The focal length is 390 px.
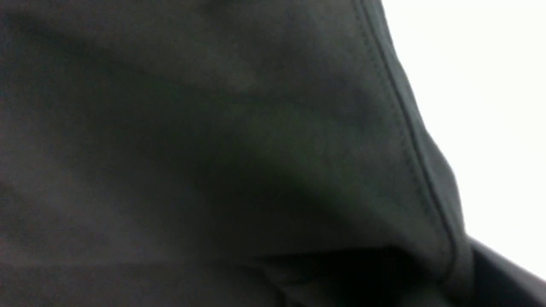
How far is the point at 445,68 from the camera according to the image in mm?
136

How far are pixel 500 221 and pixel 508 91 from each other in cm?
4.6

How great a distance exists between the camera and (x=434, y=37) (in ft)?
0.447

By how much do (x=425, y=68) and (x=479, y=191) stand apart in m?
0.047

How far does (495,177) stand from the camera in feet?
0.448

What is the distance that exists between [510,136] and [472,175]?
0.064 ft

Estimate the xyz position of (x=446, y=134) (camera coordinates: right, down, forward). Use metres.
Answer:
(0.058, -0.009, 0.136)

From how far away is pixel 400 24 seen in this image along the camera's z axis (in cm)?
13.6

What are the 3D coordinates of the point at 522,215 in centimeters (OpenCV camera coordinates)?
(8.5, 1.9, 13.7)

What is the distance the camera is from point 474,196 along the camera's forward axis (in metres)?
0.135

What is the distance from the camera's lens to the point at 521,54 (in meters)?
0.138

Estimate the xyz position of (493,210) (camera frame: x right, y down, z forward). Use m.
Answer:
(0.074, 0.018, 0.136)

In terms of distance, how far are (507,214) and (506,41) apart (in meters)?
0.061

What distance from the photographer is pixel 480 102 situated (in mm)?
137

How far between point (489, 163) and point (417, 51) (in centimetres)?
4.7

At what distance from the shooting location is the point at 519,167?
137 mm

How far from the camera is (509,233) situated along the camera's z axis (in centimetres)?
13.6
